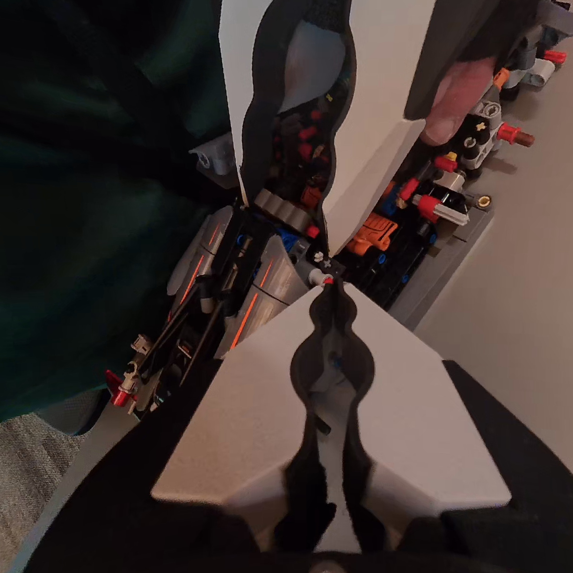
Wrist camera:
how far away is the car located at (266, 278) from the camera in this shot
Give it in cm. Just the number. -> 15.4
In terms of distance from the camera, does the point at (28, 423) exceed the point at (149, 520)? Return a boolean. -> true
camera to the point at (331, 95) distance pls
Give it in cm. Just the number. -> 18.5
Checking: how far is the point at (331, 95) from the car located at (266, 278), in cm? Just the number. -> 9.6
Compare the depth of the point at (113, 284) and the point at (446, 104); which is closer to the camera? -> point at (446, 104)
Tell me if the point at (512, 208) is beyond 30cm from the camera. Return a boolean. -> false
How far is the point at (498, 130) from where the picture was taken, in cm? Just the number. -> 16.7
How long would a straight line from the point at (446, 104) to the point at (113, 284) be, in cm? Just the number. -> 16.5
